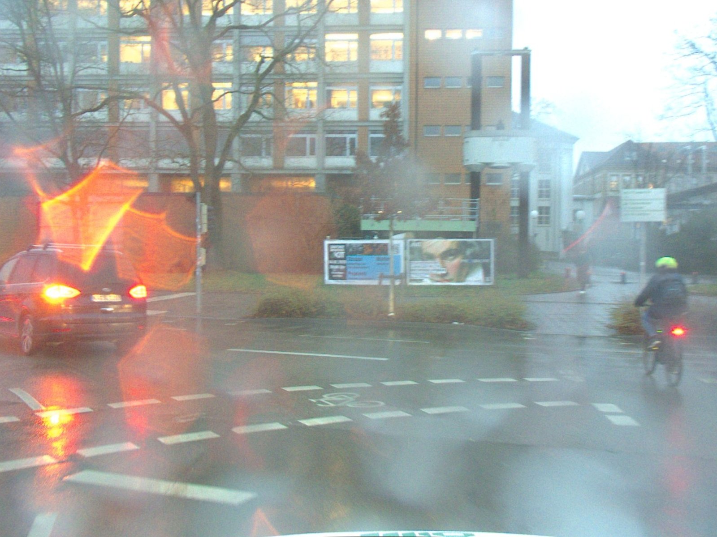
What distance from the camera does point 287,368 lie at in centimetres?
1109

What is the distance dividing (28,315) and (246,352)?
3.58 metres

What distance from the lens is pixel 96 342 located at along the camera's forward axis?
37.6ft

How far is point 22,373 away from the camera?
10.5 m

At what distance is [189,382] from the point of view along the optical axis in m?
9.48

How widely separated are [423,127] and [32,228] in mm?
28974

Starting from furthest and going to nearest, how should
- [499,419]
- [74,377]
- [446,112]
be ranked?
[446,112], [74,377], [499,419]

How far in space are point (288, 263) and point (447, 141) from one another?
18.8 metres

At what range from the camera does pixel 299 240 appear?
44.7 meters

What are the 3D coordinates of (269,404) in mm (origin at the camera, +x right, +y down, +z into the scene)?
(-998, 1452, 8133)

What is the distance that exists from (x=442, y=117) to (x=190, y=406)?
5092cm

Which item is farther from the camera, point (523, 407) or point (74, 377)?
point (74, 377)

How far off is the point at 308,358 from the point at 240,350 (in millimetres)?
1895

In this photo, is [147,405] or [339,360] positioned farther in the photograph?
[339,360]

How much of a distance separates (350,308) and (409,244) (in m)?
9.37

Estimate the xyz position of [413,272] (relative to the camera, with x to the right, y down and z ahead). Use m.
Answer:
(2.18, 0.16, 28.68)

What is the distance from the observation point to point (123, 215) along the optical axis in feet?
153

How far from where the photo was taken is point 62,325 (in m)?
11.4

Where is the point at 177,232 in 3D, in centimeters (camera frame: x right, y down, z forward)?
(-1138, -216, 4588)

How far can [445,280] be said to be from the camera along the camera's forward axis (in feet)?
94.1

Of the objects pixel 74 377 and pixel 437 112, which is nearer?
pixel 74 377

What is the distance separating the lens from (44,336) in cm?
1140

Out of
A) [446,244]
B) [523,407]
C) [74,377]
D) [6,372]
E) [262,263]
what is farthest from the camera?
[262,263]
